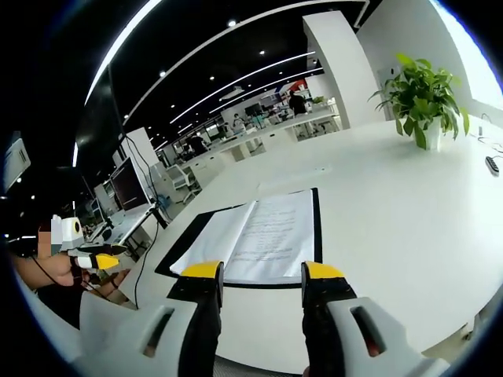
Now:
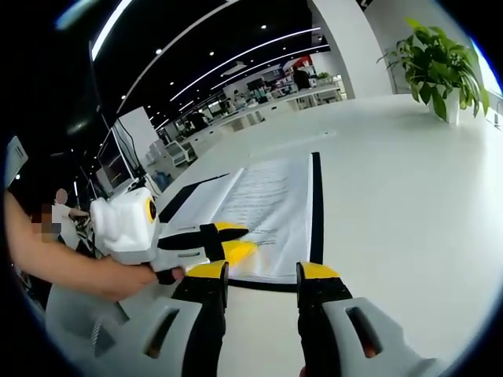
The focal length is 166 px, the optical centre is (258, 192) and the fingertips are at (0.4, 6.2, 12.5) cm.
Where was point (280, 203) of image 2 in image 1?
[290, 230]
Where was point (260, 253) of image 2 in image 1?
[277, 265]
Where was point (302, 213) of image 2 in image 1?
[307, 237]
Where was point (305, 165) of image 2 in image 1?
[307, 199]
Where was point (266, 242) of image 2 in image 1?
[283, 257]
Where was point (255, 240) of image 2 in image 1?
[274, 257]
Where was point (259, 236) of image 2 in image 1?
[278, 254]
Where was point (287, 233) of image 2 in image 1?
[298, 251]
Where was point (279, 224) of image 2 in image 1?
[292, 245]
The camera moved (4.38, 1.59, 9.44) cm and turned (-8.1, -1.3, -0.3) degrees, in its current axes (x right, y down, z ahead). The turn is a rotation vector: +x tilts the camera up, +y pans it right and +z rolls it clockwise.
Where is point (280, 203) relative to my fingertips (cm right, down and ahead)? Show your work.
In image 1: (290, 230)
Lens distortion: too large to triangulate
Estimated depth ≈ 26.4 cm
Right of the camera ≈ 3.5 cm
Down from the camera ≈ 1.9 cm
From the fingertips = (right, down, depth) − fingertips = (3.5, 1.9, 26.4) − (0.4, 6.2, 12.5) = (3.1, -4.3, 13.9) cm
Between the fingers? no
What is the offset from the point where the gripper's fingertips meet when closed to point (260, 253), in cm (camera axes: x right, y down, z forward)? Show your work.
In image 1: (277, 265)
Lens distortion: too large to triangulate
Estimated depth ≈ 19.5 cm
Right of the camera ≈ 0.3 cm
Down from the camera ≈ 7.5 cm
From the fingertips = (right, down, depth) − fingertips = (0.3, 7.5, 19.5) − (0.4, 6.2, 12.5) = (-0.1, 1.3, 7.0) cm
Between the fingers? no
